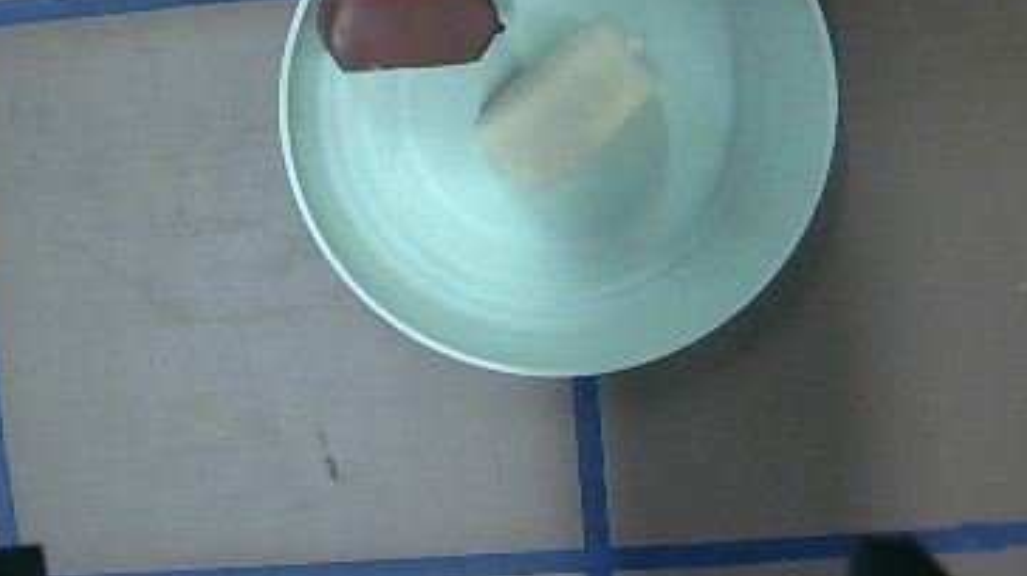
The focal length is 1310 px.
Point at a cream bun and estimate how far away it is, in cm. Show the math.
Location: (568, 105)
Edge pixels: (498, 168), (638, 46)
Span in pixels = sqrt((638 - 498)^2 + (168 - 46)^2) = 186 px
True span: about 6.8 cm
Depth = focal length * true span / span in pixels = 1310 * 6.8 / 186 = 47.9 cm
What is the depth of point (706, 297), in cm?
48.0
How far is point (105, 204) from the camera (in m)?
0.52
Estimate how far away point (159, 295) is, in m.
0.52
